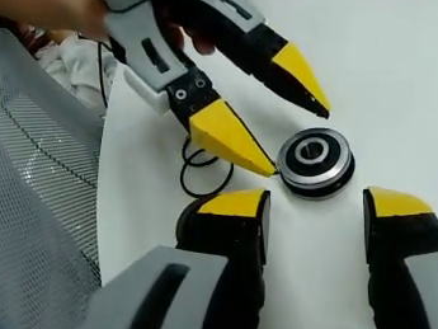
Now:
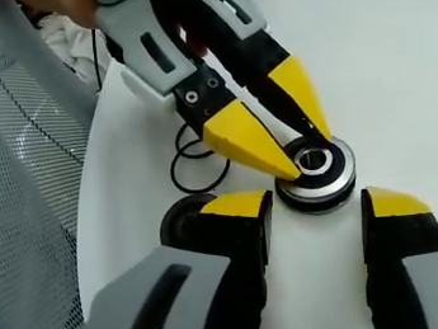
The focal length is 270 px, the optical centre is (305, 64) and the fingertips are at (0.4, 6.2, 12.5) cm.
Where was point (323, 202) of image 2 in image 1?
[321, 188]
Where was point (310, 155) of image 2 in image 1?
[309, 146]
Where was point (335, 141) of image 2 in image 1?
[330, 132]
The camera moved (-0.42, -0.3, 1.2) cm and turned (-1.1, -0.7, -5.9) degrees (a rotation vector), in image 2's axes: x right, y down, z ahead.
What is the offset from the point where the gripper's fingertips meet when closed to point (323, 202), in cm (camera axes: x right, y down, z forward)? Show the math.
Match in image 1: (321, 188)
Lens distortion: too large to triangulate
Estimated depth ~ 11.7 cm
Right of the camera ~ 0.8 cm
Down from the camera ~ 6.6 cm
From the fingertips = (right, down, depth) - fingertips = (0.8, 6.6, 11.7) - (0.4, 6.2, 12.5) = (0.4, 0.4, -0.8) cm
Between the fingers? yes
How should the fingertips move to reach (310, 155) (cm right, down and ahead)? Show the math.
Match in image 1: (309, 146)
Lens distortion: small
Without the rotation = (309, 146) rotated by (1.1, 0.7, 5.9) degrees = (304, 141)
Disparity in y = 141 - 155 = -14 px
Pixels from centre = 141 - 64 = 77 px
Depth = (focal length * move down - pixels from centre * move ahead) / disparity = (270 * (-0.3) - 77 * 1.2) / (-14) = (-81 - 92.4) / (-14) = -173.4 / (-14) = 12.4 cm
Right of the camera = (x - centre x) * depth / focal length = (310 - 305) * 12.4 / 270 = 0.2 cm
Down from the camera = (y - centre y) * depth / focal length = (155 - 64) * 12.4 / 270 = 4.2 cm
From the fingertips = (right, down, depth) - fingertips = (0.2, 4.2, 12.4) - (0.4, 6.2, 12.5) = (-0.2, -2.0, -0.1) cm
Between the fingers? no
